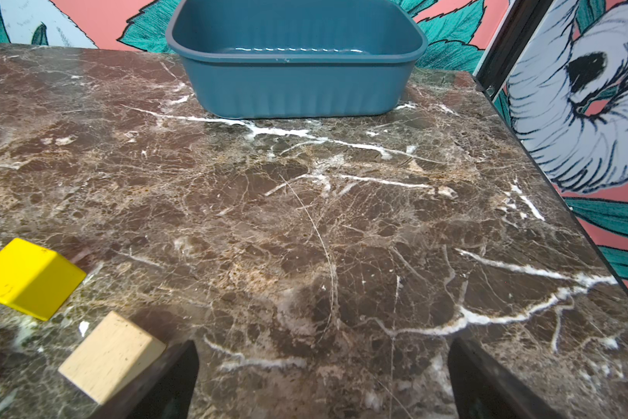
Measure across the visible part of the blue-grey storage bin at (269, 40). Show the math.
Physical size ≈ 21.1 cm
Edge pixels: (177, 53), (423, 53)
Apparent size = 423 - 177 = 246 px
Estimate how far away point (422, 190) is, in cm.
23.2
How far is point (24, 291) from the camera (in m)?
0.134
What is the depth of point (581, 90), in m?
0.288
